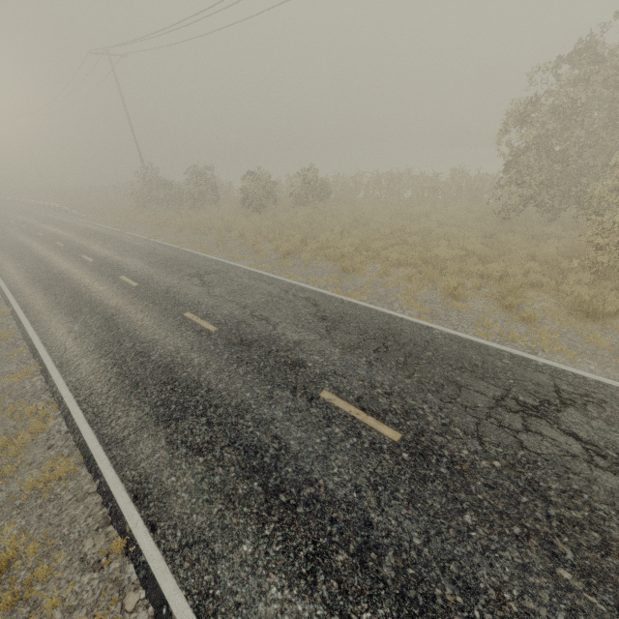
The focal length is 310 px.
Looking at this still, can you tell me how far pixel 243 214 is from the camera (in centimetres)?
2123

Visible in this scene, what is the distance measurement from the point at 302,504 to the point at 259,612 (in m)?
1.25

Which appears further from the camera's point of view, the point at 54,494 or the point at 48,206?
the point at 48,206

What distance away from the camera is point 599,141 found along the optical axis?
1087 centimetres

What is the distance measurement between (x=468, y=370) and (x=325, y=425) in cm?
327

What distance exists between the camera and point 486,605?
3.42 meters

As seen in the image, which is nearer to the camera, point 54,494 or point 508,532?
point 508,532

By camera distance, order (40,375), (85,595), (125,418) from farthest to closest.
(40,375) > (125,418) > (85,595)

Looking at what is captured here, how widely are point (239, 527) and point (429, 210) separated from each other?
17548 mm

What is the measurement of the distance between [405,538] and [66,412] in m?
7.43

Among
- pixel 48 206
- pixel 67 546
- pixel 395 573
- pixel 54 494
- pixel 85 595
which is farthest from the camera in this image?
pixel 48 206

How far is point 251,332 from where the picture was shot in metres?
8.64

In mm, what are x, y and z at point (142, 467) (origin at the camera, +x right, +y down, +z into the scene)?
(-2959, 2804, 5488)

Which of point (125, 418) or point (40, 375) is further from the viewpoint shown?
point (40, 375)

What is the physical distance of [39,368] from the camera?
865 cm

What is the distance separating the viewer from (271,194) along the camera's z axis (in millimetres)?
23062

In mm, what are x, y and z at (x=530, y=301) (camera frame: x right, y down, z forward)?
(6348, -236, 8891)

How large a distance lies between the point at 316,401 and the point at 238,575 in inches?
115

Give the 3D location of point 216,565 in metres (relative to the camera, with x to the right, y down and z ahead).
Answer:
(-1.24, 3.39, 4.10)

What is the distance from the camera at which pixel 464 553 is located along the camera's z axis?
3.83 metres

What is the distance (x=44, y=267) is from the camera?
16281mm

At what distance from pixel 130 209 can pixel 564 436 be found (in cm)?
3431
